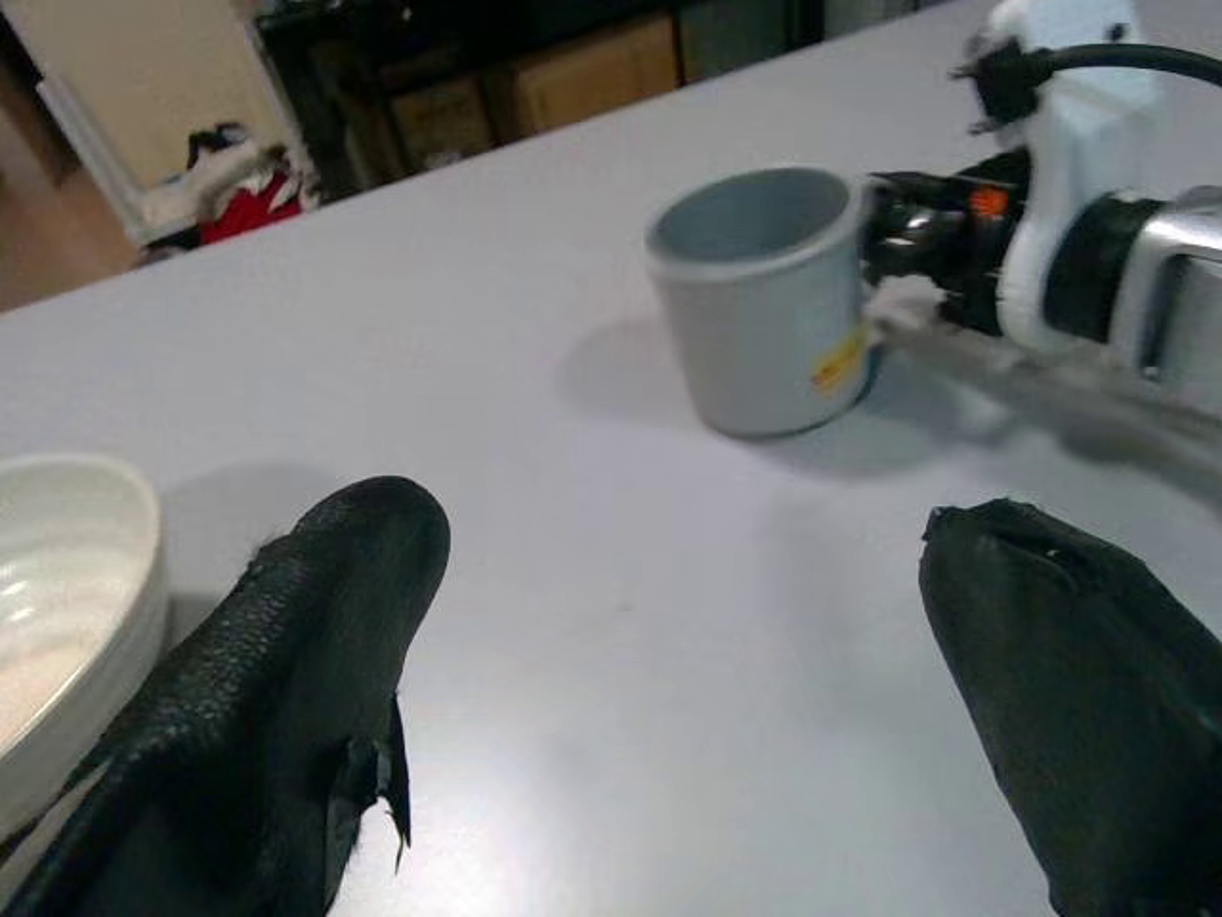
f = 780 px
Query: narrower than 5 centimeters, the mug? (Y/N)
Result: N
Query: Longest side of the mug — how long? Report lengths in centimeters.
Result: 10.3 centimeters
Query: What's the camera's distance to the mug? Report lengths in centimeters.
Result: 25.8 centimeters
